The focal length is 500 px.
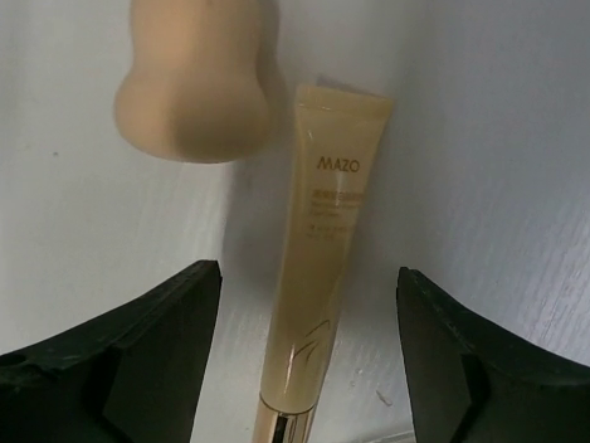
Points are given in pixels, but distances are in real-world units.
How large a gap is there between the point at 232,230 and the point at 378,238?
0.047m

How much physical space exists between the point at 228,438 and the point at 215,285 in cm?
6.6

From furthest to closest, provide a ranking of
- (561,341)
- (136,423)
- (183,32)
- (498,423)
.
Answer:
1. (561,341)
2. (183,32)
3. (136,423)
4. (498,423)

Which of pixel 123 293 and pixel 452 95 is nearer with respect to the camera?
pixel 452 95

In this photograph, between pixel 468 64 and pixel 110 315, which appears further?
pixel 468 64

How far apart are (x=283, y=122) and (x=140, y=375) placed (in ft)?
0.283

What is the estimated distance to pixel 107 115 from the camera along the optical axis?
16.2 centimetres

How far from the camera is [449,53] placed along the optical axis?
13.6 centimetres

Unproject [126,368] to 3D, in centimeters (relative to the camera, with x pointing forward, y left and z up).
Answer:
(8.4, 2.8, -2.5)

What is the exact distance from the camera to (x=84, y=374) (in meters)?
0.071

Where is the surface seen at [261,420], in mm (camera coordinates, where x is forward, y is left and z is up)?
(159, 11, -64)

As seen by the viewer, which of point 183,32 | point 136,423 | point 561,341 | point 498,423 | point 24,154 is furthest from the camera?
point 24,154

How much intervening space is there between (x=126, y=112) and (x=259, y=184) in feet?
0.153

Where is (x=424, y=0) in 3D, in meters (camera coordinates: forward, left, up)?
(0.134, -0.036, 0.061)

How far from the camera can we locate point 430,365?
98 mm

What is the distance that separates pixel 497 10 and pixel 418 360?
95mm

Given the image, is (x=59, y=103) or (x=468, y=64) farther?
(x=59, y=103)

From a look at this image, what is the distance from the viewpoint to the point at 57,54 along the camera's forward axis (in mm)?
161

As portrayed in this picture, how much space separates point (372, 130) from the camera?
0.138 metres

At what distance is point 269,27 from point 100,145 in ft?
0.223

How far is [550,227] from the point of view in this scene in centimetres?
14.0

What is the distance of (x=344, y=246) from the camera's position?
14.2 cm

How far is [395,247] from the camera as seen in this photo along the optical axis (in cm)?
15.1
